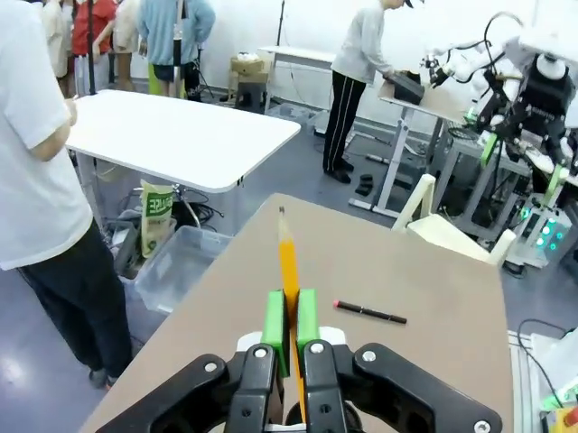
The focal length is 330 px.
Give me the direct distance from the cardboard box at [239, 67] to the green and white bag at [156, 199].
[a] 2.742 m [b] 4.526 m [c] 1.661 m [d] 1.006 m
a
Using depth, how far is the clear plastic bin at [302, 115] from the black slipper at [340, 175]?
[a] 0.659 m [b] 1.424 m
b
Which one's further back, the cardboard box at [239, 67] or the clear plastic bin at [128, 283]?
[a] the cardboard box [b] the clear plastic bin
a
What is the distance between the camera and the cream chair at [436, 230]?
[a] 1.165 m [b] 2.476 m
a
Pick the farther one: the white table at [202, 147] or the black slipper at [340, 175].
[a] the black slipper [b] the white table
a
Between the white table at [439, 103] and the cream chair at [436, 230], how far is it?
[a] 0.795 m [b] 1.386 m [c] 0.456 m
b
